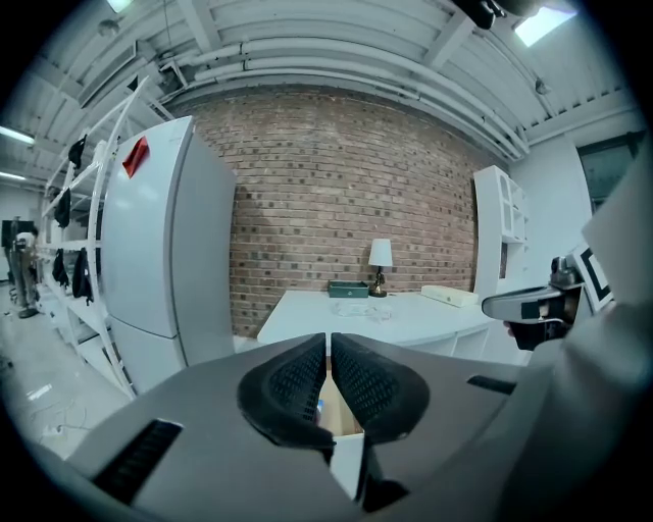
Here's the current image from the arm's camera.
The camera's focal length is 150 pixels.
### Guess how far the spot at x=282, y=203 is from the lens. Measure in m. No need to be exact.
approx. 1.05 metres

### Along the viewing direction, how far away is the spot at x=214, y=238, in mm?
approx. 768 millimetres

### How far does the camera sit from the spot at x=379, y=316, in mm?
approx. 618 millimetres

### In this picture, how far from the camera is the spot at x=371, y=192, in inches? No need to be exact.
approx. 44 inches

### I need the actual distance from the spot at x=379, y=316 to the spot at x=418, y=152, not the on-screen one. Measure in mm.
approx. 1529 millimetres

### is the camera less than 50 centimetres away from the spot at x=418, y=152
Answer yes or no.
no

